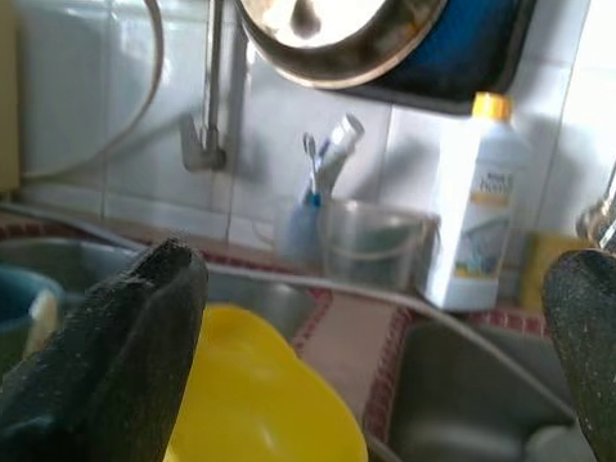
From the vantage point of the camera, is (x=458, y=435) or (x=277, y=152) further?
(x=277, y=152)

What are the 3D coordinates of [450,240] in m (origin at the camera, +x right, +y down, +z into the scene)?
(0.146, 0.009, 0.524)

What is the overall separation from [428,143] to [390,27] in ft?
0.472

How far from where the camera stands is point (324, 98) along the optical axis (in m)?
0.624

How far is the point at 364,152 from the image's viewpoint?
2.048 feet

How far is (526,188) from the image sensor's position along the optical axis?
1.916ft

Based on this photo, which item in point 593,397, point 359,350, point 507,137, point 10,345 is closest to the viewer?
point 593,397

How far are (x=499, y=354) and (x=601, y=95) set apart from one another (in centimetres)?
30.1

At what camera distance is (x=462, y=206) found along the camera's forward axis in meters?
0.512

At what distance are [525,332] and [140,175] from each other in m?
0.514

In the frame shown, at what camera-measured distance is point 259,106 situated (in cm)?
64.5

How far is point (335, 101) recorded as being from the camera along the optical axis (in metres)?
0.622

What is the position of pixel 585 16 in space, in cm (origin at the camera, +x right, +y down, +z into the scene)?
(29.6, -22.9, 54.1)

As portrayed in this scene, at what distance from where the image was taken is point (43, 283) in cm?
25.3

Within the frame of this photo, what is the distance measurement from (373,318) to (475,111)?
9.34 inches

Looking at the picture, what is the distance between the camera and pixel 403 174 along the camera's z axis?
2.026 feet

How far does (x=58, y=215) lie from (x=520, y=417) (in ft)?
1.984

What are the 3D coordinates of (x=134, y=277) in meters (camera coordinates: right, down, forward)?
(-0.026, 0.007, 0.079)

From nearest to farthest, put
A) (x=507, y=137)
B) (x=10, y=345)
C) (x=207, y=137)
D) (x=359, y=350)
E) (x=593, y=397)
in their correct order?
(x=593, y=397) < (x=10, y=345) < (x=359, y=350) < (x=507, y=137) < (x=207, y=137)

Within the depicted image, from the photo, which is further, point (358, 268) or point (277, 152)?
point (277, 152)

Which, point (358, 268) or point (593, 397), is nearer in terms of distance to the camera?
point (593, 397)

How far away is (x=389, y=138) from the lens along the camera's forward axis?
61.4cm
